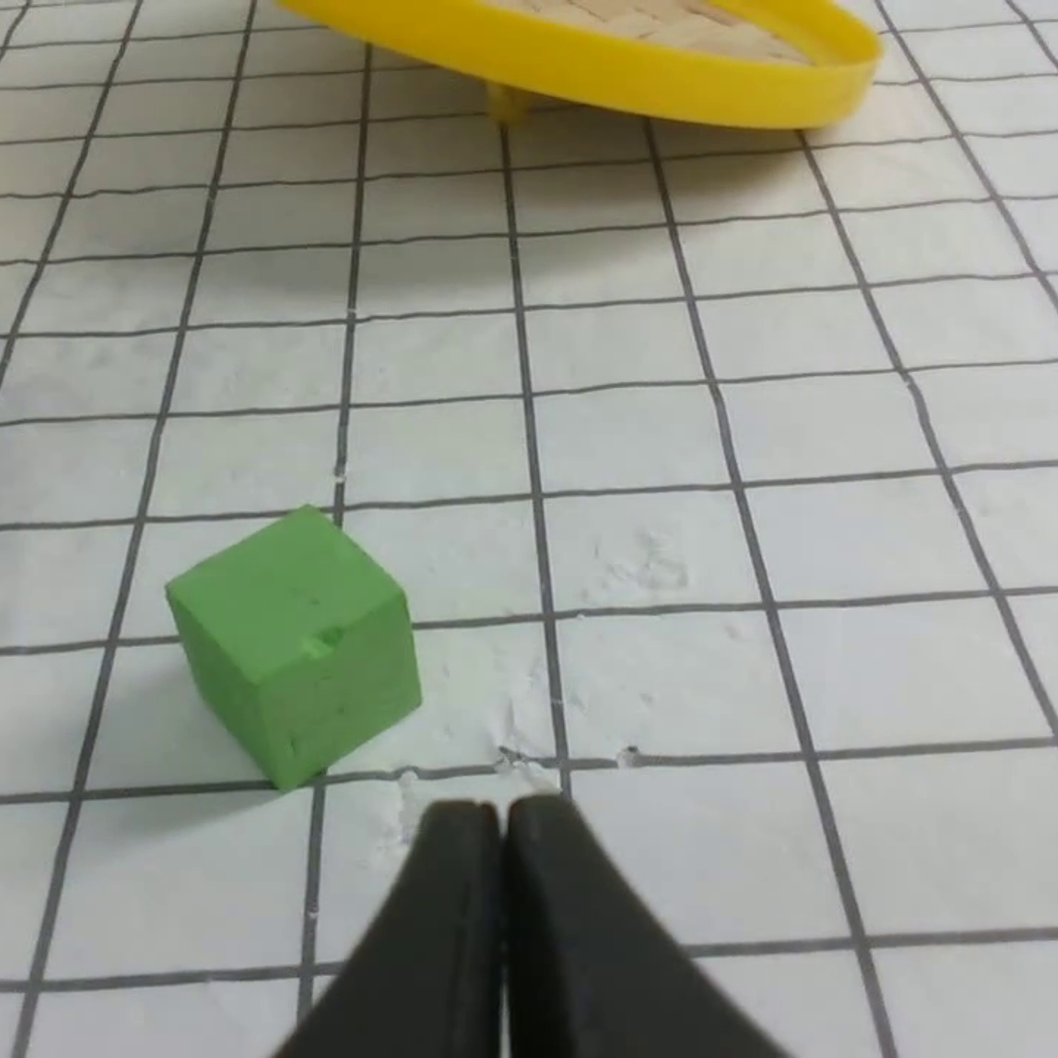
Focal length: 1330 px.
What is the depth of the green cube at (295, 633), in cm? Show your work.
Actual size ≈ 4.4 cm
Endpoints: (238, 543), (365, 741)
Apparent size = √((365 − 238)² + (741 − 543)²) = 235 px
Distance = focal length × actual size ÷ apparent size = 1330 × 4.4 ÷ 235 = 24.9 cm
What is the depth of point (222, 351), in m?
0.352
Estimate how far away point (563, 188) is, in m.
0.398
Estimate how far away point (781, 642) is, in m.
0.265
